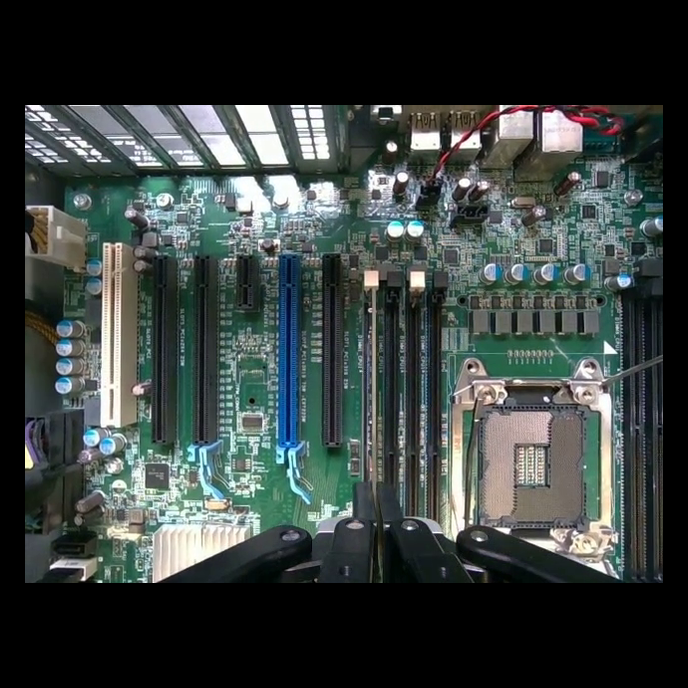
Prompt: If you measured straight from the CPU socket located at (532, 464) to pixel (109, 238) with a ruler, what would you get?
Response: About 237 mm.

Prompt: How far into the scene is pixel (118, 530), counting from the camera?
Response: Roughly 193 mm from the viewpoint.

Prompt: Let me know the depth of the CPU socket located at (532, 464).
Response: Maybe 188 mm.

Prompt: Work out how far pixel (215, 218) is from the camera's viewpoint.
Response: Its depth is about 195 mm.

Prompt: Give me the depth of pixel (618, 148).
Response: About 188 mm.

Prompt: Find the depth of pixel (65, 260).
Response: The depth is 184 mm.

